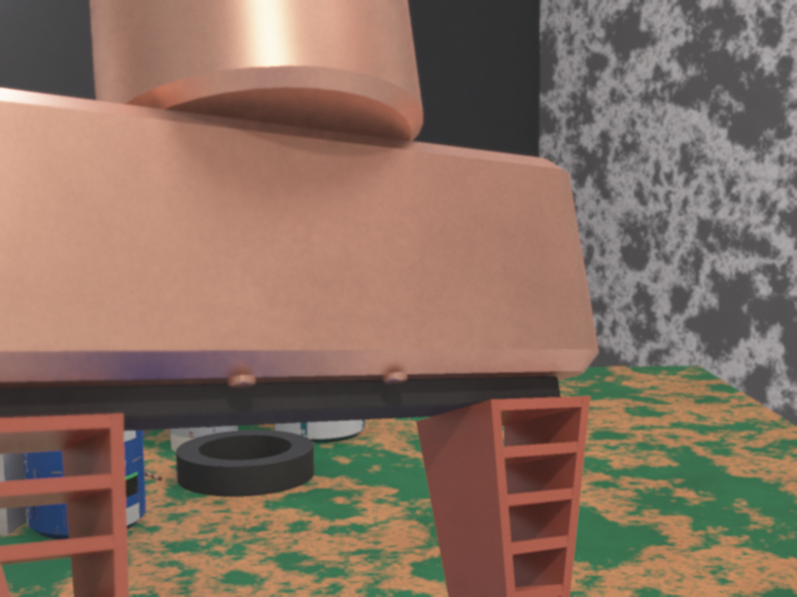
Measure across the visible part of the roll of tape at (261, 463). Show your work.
Physical size ≈ 10.7 cm
Edges: (176, 463), (313, 463)
Apparent size = 313 - 176 = 137 px
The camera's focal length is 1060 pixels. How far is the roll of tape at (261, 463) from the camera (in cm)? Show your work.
Depth = focal length * physical size / apparent size = 1060 * 10.7 / 137 = 82.8 cm
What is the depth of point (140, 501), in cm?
75.2
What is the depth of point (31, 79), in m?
3.523
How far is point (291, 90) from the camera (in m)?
0.200
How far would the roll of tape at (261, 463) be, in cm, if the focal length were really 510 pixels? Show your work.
Depth = focal length * physical size / apparent size = 510 * 10.7 / 137 = 39.8 cm
